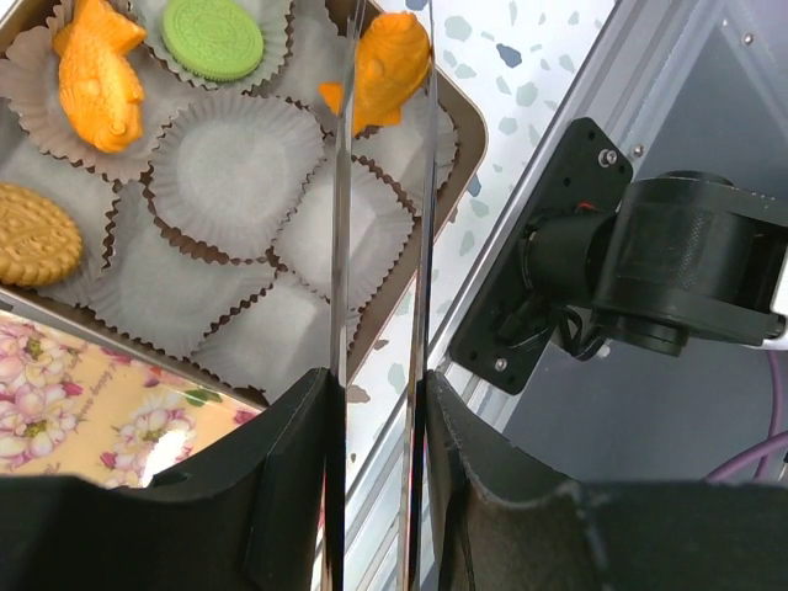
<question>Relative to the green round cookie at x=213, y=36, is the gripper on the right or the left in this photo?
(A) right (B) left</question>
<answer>(A)</answer>
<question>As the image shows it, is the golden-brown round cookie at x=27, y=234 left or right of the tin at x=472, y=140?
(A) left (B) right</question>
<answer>(A)</answer>
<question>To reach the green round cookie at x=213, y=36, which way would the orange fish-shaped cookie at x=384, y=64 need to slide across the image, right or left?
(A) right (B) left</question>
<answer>(B)</answer>
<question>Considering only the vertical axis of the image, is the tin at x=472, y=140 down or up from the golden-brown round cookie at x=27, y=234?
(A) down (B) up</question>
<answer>(B)</answer>
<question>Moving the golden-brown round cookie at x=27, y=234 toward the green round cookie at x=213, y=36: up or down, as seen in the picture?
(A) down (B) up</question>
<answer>(B)</answer>
